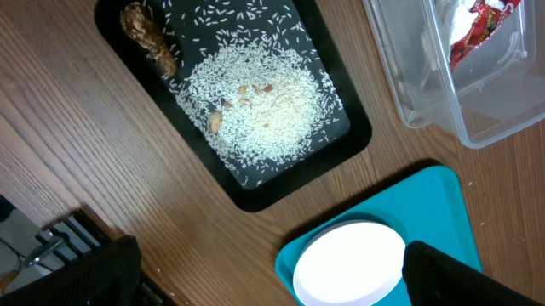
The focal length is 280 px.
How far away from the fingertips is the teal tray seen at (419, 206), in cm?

Roughly 41.0 centimeters

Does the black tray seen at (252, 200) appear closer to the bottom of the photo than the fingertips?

No

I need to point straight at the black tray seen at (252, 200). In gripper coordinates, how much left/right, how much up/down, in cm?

2.8 centimeters left; 14.3 centimeters down

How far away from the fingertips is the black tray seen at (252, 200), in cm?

Roughly 27.2 centimeters

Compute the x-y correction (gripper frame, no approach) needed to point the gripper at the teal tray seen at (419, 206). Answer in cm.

22.8 centimeters right; 19.3 centimeters down

